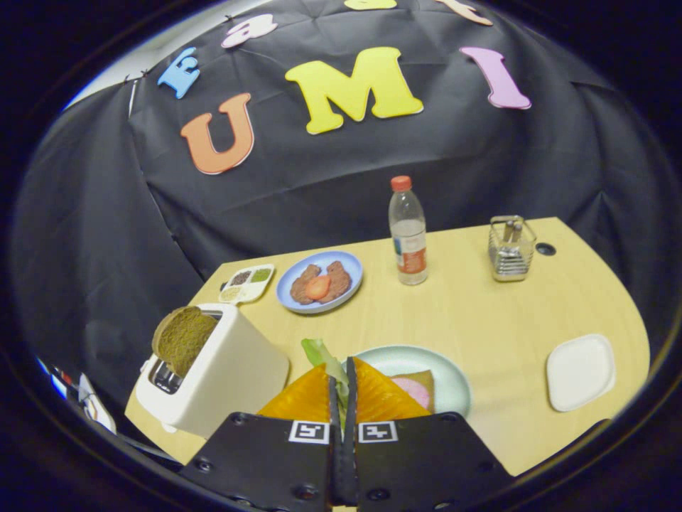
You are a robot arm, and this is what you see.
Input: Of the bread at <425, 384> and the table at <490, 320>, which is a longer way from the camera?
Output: table
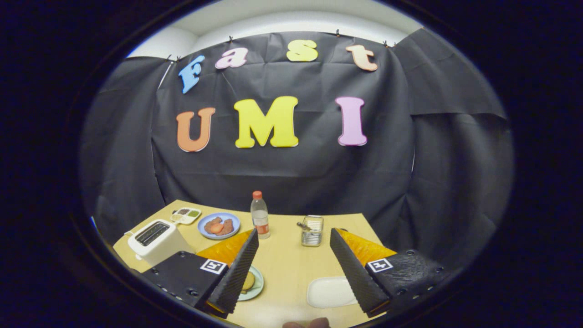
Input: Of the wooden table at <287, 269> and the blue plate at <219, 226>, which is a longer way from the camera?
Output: blue plate
